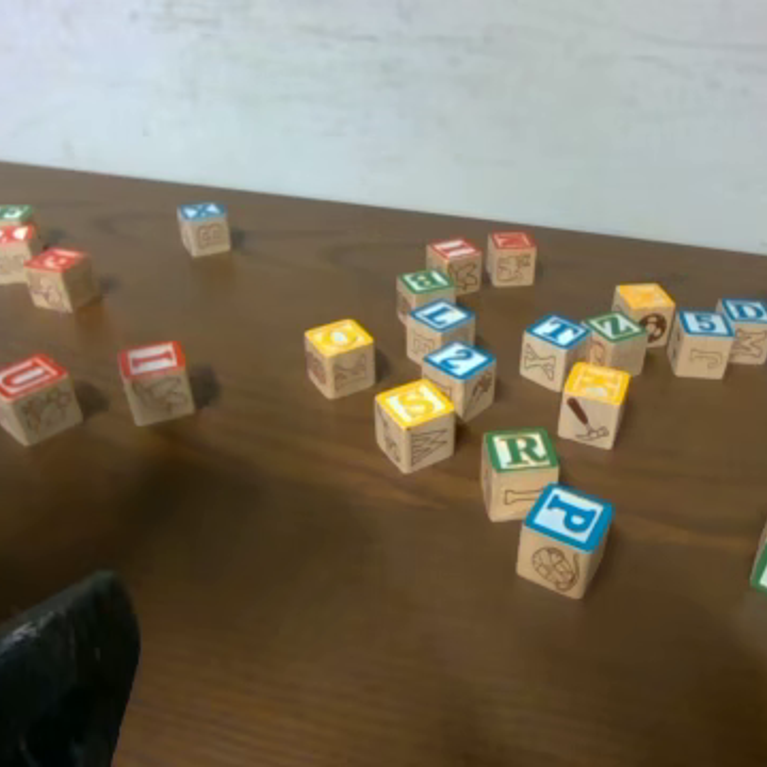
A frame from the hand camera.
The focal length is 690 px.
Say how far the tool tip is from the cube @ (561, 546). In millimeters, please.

183 millimetres

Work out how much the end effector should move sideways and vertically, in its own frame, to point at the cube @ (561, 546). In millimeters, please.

right: 33 millimetres, down: 101 millimetres

